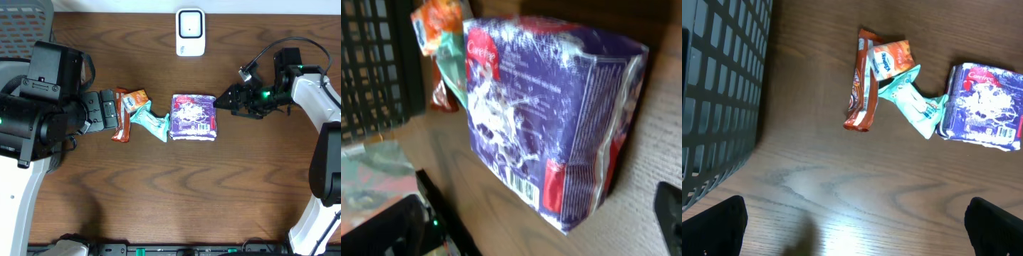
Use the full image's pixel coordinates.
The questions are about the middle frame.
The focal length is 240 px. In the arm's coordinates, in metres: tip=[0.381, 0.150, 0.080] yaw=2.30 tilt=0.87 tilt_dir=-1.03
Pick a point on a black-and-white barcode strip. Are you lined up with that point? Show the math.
Black-and-white barcode strip: at (518, 183)
Where the gripper would land, going straight down: (642, 151)
Error right in the picture ≈ -0.054 m
Error up in the picture ≈ -0.026 m
Picture right, in the arm's axes = (cos(yaw), sin(yaw)) = (cos(2.30), sin(2.30)) = (-0.666, 0.746)
Picture up, in the arm's axes = (-sin(yaw), cos(yaw)) = (-0.746, -0.666)
Move = error right × picture right + error up × picture up = -0.054 × (-0.666, 0.746) + (-0.026) × (-0.746, -0.666) = (0.055, -0.023) m
Goal = tip + move = (0.381, 0.150) + (0.055, -0.023) = (0.436, 0.127) m
Length of the move = √(0.055² + (-0.023)²) = 0.060 m
Lined up (within 0.02 m)? 0.060 ≥ 0.02, so no
